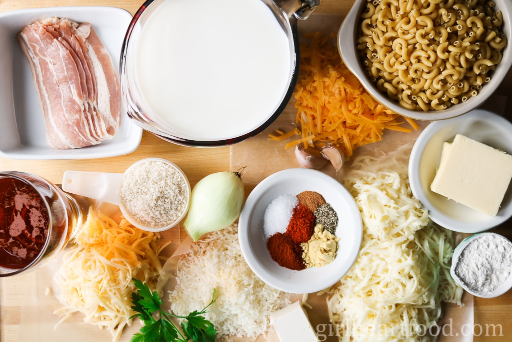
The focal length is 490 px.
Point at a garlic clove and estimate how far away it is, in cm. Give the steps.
Location: (309, 157)
Edges: (295, 151), (324, 164)
Size in the image = √((324 − 295)² + (164 − 151)²) = 32 px
True size ≈ 3.3 cm
Distance from the camera = focal length × true size / size in the image = 490 × 3.3 / 32 = 50.5 cm
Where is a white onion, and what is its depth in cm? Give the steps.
Location: (214, 204)
Edges: (189, 236), (238, 172)
Size in the image = √((238 − 189)² + (236 − 172)²) = 81 px
True size ≈ 7.8 cm
Distance from the camera = focal length × true size / size in the image = 490 × 7.8 / 81 = 47.2 cm
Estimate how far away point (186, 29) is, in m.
0.395
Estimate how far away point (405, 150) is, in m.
0.501
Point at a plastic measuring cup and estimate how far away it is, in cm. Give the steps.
Location: (113, 190)
Edges: (63, 179), (189, 204)
Size in the image = √((189 − 63)² + (204 − 179)²) = 128 px
True size ≈ 12.6 cm
Distance from the camera = focal length × true size / size in the image = 490 × 12.6 / 128 = 48.2 cm
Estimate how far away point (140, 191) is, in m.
0.467
